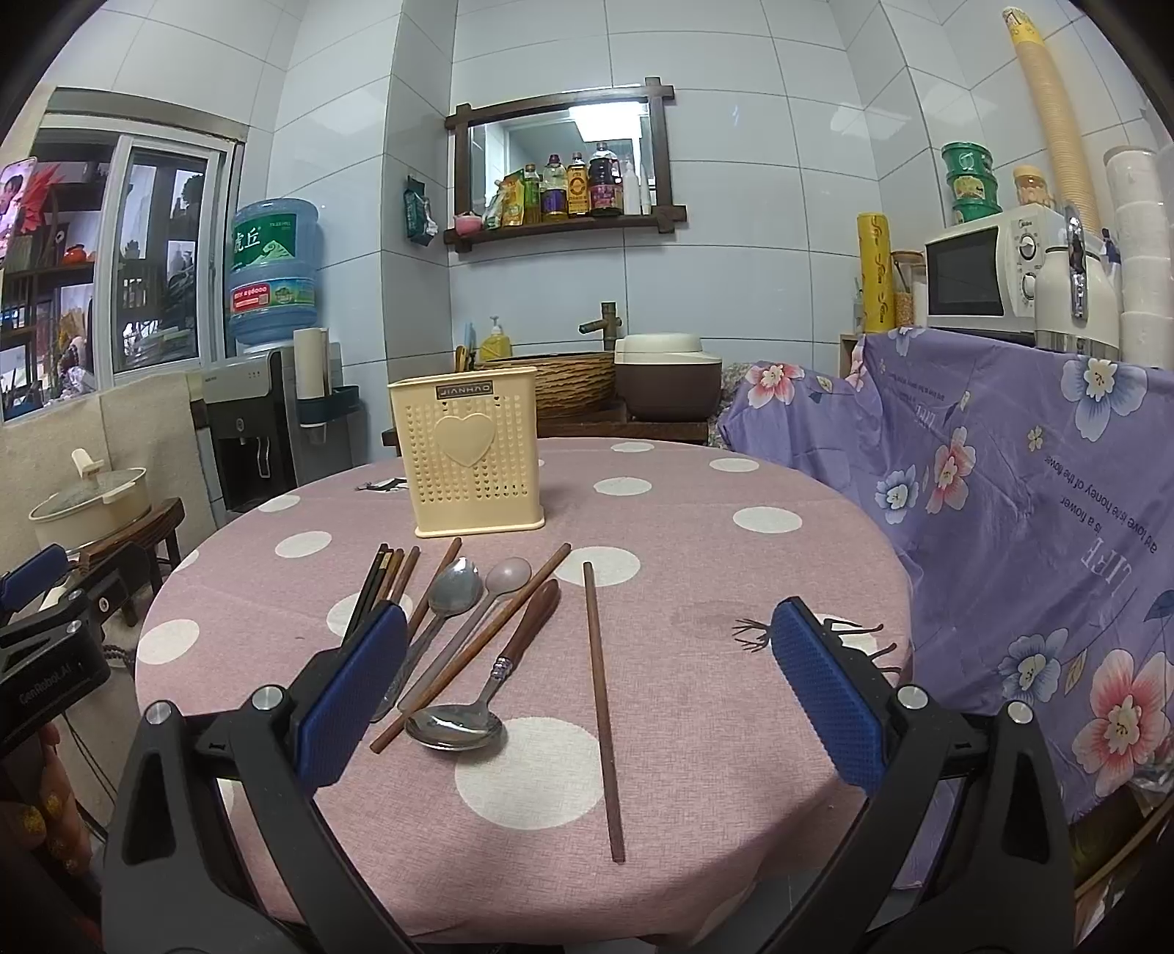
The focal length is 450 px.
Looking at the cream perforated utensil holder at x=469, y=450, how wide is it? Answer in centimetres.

~12.9 cm

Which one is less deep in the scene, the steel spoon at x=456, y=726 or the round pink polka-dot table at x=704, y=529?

the steel spoon

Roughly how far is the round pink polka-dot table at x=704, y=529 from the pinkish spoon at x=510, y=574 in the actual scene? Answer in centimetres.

~19.4 cm

